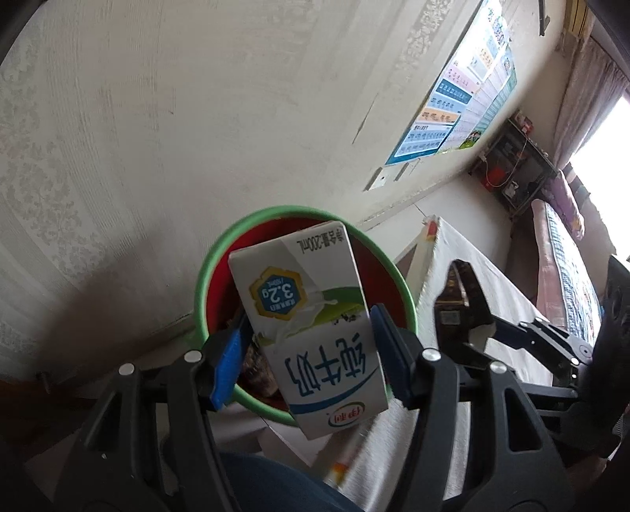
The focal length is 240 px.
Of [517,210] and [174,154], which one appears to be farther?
[517,210]

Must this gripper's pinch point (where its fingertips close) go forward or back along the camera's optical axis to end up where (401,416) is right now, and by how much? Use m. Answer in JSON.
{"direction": "forward", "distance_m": 0.081}

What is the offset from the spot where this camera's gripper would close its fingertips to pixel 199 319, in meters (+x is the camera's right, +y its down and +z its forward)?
(-0.100, 0.028, 0.062)

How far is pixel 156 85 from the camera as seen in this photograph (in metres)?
0.139

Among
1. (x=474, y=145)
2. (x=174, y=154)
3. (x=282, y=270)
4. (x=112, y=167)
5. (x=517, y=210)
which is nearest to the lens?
(x=282, y=270)

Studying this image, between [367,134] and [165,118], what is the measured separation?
0.365m

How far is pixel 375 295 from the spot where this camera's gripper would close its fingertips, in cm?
21.0

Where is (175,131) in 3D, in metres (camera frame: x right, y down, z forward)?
(-0.136, -0.114, 0.190)

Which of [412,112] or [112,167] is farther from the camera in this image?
[412,112]

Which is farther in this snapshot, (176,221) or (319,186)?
(319,186)

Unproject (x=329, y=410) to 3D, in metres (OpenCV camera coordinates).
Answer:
(0.008, 0.081, 0.101)

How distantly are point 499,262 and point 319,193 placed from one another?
1.490 m

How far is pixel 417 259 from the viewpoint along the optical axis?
0.382 m

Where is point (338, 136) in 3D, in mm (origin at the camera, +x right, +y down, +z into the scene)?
(44, -188, 378)

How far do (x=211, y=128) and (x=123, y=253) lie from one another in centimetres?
20.3

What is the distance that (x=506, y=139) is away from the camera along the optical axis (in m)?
1.627

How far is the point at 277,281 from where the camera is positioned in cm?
9.5

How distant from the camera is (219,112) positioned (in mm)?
208

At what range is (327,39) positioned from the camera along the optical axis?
0.198 m

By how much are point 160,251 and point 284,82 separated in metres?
0.286

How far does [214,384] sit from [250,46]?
25.4 centimetres

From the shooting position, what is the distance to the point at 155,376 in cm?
6.6

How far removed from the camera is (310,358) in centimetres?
9.9

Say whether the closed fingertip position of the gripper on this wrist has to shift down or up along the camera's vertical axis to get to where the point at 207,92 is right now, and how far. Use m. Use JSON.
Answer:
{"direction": "up", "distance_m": 0.182}

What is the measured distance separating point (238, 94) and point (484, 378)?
0.932 feet

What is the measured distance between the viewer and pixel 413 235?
1105mm

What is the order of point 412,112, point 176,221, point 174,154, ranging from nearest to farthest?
point 174,154, point 176,221, point 412,112
